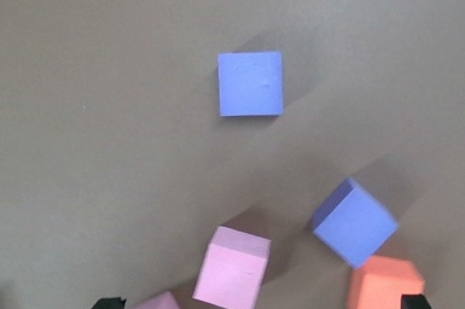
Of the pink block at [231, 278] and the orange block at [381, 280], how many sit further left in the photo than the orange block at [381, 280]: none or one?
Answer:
one
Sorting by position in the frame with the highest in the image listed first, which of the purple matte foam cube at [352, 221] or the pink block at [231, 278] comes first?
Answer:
the purple matte foam cube
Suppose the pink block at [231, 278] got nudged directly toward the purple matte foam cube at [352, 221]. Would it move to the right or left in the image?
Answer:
right
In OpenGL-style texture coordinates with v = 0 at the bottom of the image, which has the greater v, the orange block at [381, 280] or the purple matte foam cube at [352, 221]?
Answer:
the purple matte foam cube
